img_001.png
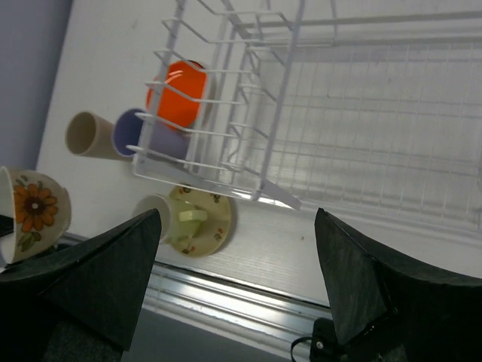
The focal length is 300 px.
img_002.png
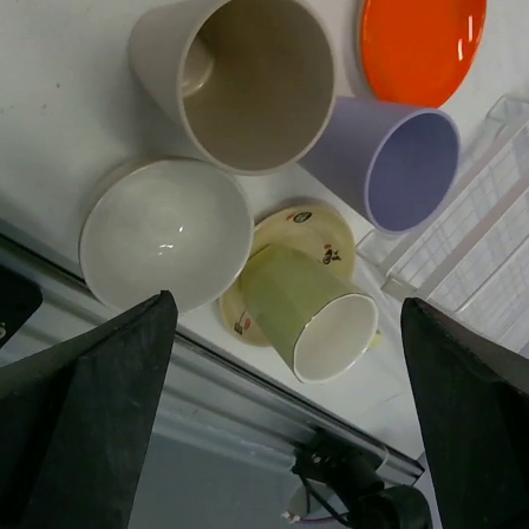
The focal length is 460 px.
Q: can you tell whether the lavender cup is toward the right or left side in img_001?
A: left
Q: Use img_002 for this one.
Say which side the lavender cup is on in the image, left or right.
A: right
